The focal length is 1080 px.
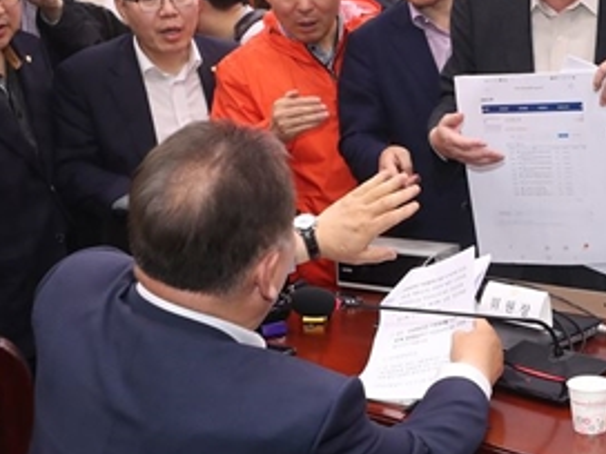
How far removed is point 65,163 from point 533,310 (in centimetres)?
145

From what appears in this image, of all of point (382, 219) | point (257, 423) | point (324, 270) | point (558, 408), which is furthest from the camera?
point (324, 270)

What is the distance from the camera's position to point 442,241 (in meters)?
2.32

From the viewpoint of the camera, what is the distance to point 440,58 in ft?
7.93

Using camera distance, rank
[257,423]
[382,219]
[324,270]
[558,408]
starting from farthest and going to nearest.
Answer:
[324,270] → [382,219] → [558,408] → [257,423]

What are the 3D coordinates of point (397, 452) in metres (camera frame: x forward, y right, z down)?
(1.32, 0.12, 0.28)

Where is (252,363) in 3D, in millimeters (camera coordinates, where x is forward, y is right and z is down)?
(1321, -58, 164)

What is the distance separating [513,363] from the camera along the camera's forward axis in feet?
5.37

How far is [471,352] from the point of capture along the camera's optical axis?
1553 mm

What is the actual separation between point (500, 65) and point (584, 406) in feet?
3.14

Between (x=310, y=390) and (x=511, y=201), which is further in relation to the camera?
(x=511, y=201)

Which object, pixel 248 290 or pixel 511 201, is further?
pixel 511 201

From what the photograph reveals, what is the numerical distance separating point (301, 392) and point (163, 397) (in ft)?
0.54

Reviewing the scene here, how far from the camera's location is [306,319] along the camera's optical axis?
6.50ft

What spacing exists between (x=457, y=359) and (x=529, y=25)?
0.89 metres

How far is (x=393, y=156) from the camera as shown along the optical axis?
6.80 feet

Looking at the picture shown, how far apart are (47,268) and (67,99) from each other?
46 centimetres

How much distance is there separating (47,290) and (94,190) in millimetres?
1114

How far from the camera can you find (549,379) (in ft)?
5.17

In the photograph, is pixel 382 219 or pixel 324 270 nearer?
pixel 382 219

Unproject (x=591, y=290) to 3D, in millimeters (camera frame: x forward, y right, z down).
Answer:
(1946, 529, 118)

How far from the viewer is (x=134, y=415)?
52.0 inches

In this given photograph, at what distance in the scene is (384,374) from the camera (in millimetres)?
1674
